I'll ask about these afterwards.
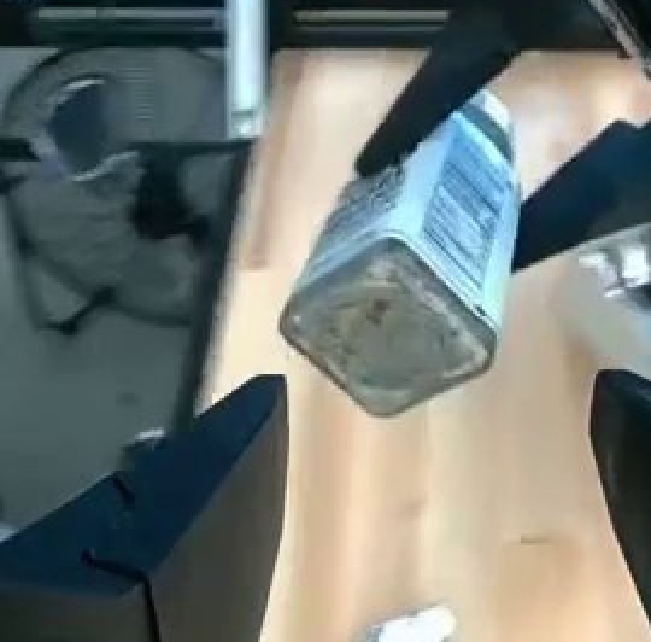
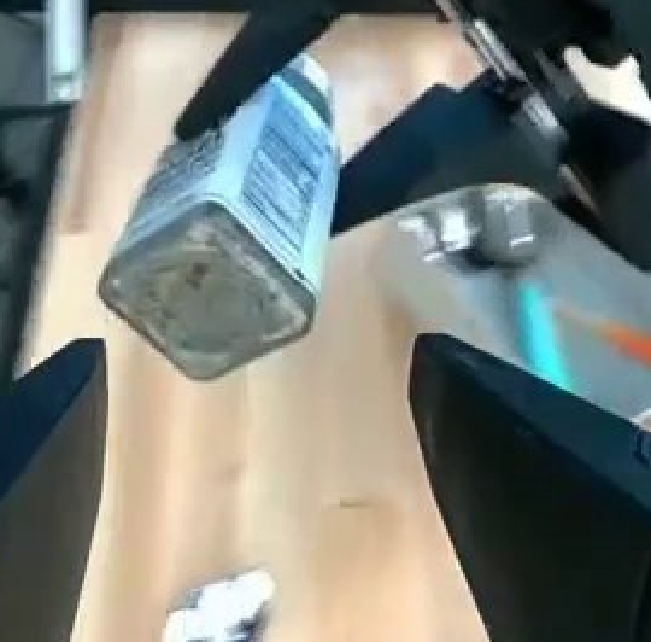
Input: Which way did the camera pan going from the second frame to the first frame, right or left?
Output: left
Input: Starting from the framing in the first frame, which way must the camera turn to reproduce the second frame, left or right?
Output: right
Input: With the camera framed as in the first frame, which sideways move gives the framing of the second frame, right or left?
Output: right
